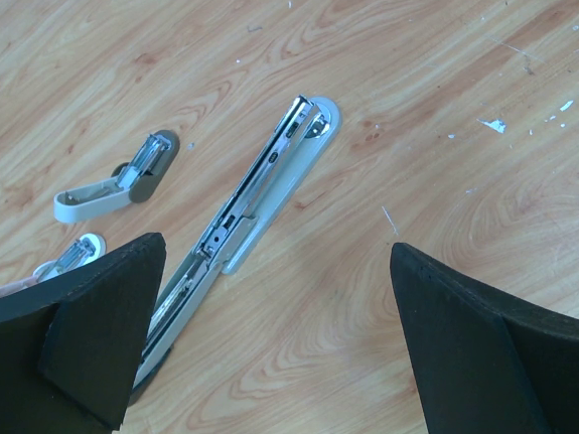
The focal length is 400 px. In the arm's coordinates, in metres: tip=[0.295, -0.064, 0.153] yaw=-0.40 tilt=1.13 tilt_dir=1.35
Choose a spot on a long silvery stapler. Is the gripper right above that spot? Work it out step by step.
Long silvery stapler: pixel (307, 128)
Spot straight below the gripper: (346, 268)
Gap right in the picture ≈ -0.024 m
Gap up in the picture ≈ 0.101 m
Picture right, in the arm's axes = (cos(yaw), sin(yaw)) = (cos(-0.40), sin(-0.40)) = (0.921, -0.389)
Picture up, in the arm's axes = (-sin(yaw), cos(yaw)) = (0.389, 0.921)
Move = gap right * picture right + gap up * picture up = -0.024 * (0.921, -0.389) + 0.101 * (0.389, 0.921) = (0.017, 0.102) m
New position = tip + move = (0.295, -0.064) + (0.017, 0.102) = (0.312, 0.038) m
Distance to move = sqrt(0.017^2 + 0.102^2) = 0.103 m
Lined up (within 0.02 m)? 0.103 >= 0.02, so no
